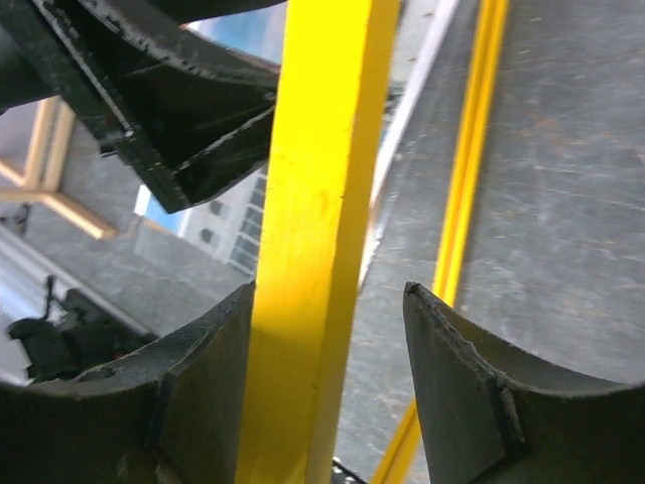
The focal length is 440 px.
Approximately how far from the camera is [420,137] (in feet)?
1.36

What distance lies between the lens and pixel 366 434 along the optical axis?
0.46 meters

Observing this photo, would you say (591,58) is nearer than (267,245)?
No

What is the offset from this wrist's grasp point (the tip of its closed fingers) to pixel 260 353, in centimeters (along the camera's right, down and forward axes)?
(-1.9, 1.2, -3.4)

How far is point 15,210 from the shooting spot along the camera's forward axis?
0.70 metres

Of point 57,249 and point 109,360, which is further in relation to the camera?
point 57,249

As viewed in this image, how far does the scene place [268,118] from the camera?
165 millimetres

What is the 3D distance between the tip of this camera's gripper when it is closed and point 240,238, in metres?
0.38

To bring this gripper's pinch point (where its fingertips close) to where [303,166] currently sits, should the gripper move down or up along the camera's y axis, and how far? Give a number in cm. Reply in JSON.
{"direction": "up", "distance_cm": 3.6}

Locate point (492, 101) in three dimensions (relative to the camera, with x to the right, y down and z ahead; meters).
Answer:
(0.153, -0.126, 0.386)

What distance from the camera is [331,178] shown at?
0.351 feet

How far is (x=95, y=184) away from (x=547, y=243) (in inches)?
22.56

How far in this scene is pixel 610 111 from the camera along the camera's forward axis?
0.35 m

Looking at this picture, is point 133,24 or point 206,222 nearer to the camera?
point 133,24

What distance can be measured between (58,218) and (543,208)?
25.48 inches

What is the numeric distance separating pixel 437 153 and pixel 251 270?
0.24m

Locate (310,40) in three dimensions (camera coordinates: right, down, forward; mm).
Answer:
(-3, -50, 109)

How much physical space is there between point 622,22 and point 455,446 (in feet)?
1.29

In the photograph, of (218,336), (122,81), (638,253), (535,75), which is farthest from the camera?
(535,75)

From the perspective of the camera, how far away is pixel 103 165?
60.5 cm

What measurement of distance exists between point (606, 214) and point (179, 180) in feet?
1.14

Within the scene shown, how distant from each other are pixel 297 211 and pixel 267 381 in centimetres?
4.6

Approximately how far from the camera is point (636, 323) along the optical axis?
1.151 feet

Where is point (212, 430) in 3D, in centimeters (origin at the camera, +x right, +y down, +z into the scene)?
(-2.5, 4.2, 9.8)

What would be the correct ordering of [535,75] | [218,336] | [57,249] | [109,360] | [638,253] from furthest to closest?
[57,249] → [109,360] → [535,75] → [638,253] → [218,336]

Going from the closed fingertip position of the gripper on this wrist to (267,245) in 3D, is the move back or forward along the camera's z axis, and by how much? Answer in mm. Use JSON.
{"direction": "back", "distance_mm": 35}

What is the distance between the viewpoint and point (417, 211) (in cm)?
42.3
